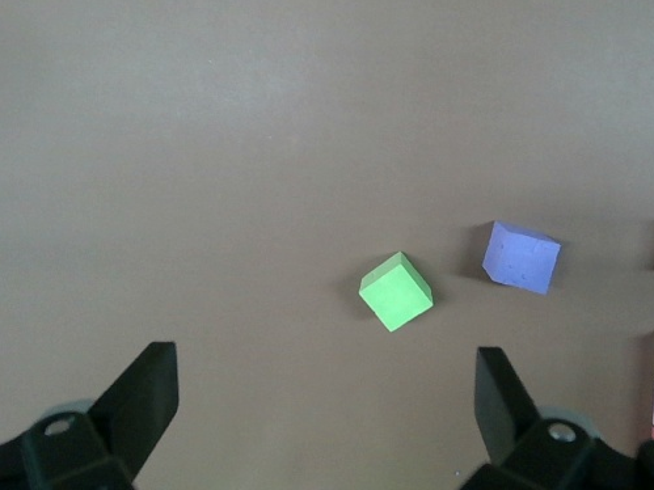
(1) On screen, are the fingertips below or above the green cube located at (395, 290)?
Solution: Below
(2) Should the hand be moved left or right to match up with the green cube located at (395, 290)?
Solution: Right
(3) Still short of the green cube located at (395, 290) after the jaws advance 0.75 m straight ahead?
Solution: No
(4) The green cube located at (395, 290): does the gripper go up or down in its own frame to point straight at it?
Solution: Down
